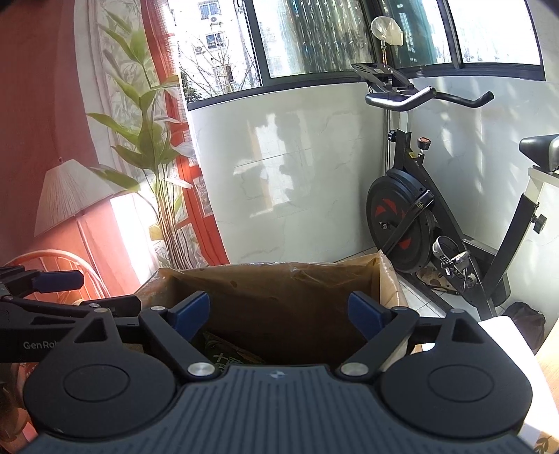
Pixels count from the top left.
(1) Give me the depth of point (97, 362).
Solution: Approximately 4.9 cm.
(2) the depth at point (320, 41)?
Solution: Approximately 116.5 cm.
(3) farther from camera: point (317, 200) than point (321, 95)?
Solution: Yes.
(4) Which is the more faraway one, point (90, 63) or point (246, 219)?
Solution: Point (246, 219).
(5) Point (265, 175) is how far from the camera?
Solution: Approximately 122.7 cm.
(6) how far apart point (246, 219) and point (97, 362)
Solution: Approximately 123.2 cm.
